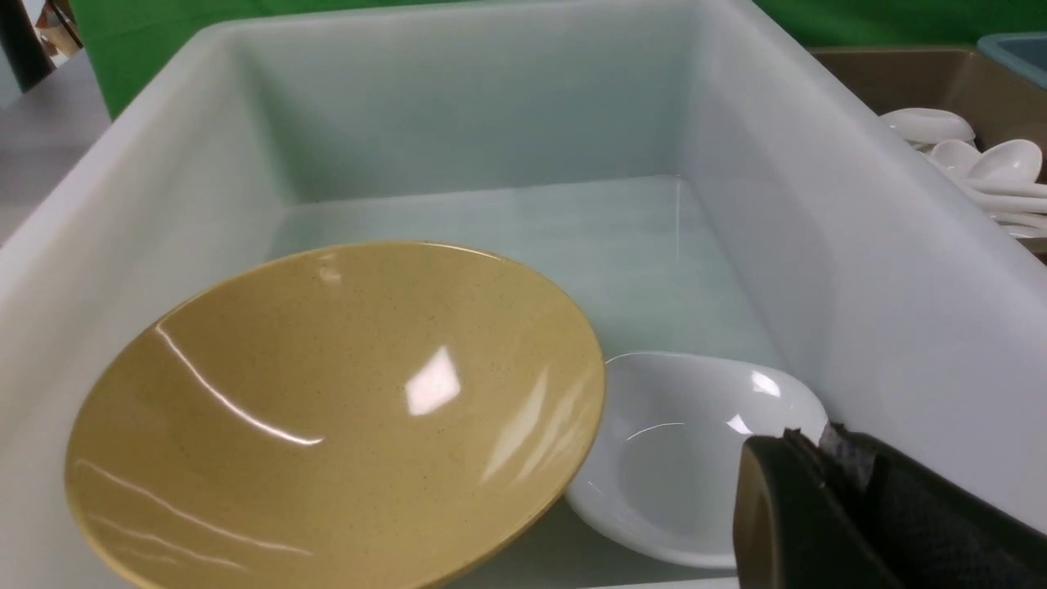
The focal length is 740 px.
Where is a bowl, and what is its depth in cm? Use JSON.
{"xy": [336, 426], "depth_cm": 39.3}
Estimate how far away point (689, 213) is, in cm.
59.5
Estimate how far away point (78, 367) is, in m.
0.33
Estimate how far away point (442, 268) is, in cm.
41.3
